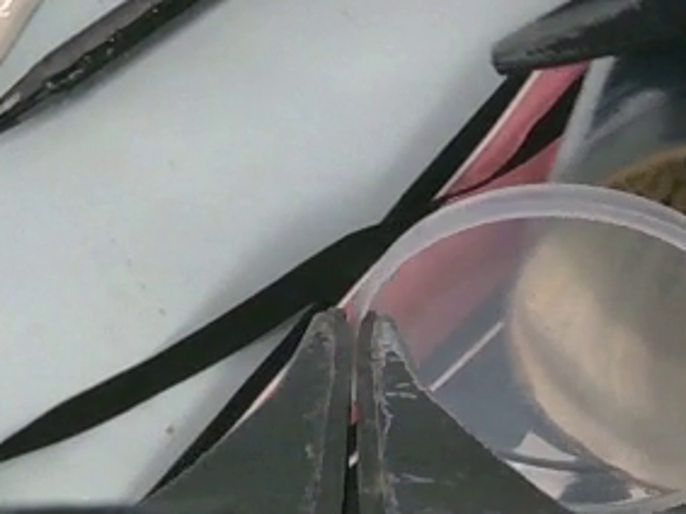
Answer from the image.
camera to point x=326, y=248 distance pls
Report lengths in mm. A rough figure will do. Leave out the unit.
455

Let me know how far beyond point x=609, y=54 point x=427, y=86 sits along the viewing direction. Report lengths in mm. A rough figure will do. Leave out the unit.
294

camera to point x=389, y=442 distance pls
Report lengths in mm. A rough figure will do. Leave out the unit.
103

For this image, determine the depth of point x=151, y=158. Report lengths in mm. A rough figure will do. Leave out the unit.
487

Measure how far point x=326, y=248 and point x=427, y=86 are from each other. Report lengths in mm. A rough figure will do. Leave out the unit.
101

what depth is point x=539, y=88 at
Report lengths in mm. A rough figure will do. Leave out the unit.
455

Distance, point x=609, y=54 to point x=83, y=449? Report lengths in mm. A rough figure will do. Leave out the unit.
347

